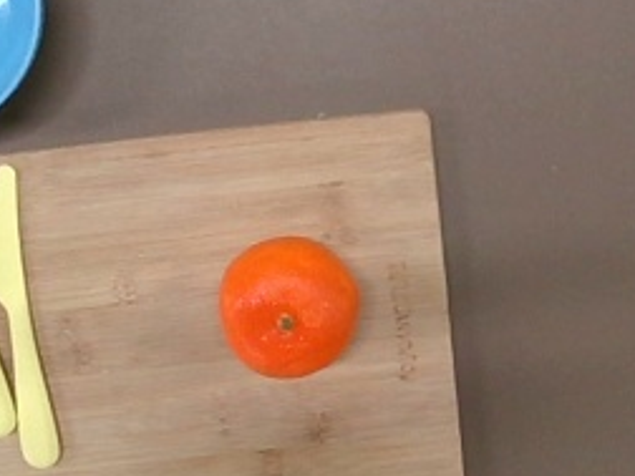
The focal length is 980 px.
(1) For someone opposite the camera, to bring the orange near x=286, y=298 closer to the yellow knife near x=1, y=232, should I say move it to your left or right?
Solution: Right
(2) After turning the printed photo 180 degrees, which side of the yellow knife near x=1, y=232 is the orange near x=286, y=298 on, left or right?
Solution: Left
